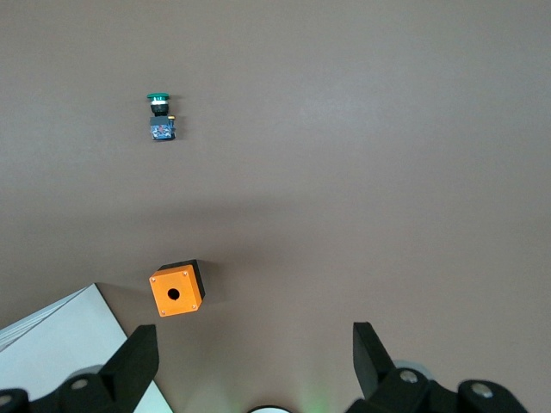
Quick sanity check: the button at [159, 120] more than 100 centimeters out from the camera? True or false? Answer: false
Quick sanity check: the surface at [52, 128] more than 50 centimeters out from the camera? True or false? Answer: true
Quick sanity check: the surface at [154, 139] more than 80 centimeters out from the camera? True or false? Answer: false
